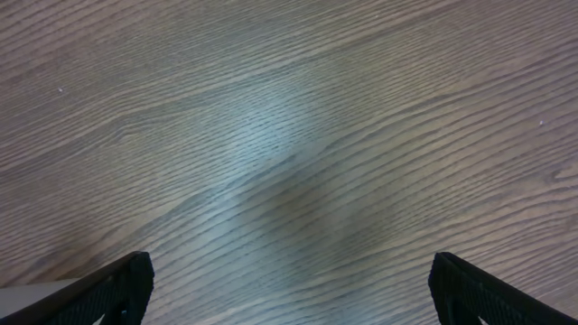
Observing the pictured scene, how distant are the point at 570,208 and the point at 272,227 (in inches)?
12.05

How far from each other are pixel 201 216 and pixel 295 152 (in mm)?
114

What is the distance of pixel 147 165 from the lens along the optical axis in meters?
0.293

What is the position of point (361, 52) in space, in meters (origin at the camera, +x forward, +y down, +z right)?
(0.297, -0.110, 0.077)

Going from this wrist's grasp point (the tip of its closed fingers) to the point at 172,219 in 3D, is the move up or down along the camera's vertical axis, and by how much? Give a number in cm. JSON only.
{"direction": "down", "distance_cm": 2.4}

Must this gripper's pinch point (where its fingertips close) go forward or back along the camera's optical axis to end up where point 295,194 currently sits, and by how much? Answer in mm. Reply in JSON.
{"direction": "forward", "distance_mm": 200}

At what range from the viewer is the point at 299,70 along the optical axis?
29.6 cm

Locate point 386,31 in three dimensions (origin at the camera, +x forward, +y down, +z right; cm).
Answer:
(29.8, -13.3, 10.2)

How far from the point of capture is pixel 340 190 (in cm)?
29.5

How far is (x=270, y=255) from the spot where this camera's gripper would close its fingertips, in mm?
208

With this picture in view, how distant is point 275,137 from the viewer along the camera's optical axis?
0.967 feet

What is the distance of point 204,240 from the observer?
0.293 metres

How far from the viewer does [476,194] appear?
11.70 inches

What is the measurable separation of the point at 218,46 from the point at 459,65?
0.811 feet

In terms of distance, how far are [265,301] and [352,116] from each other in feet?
0.673

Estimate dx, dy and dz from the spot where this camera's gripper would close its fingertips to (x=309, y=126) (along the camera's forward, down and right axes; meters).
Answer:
(0.201, -0.069, 0.023)

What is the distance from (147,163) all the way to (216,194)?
2.97 inches

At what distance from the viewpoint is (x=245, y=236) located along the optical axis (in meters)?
0.293

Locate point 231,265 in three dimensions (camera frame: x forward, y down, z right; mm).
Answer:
(293, 105, -55)

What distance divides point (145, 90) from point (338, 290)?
0.916 feet

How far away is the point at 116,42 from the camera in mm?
294

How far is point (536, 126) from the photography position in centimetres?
29.9
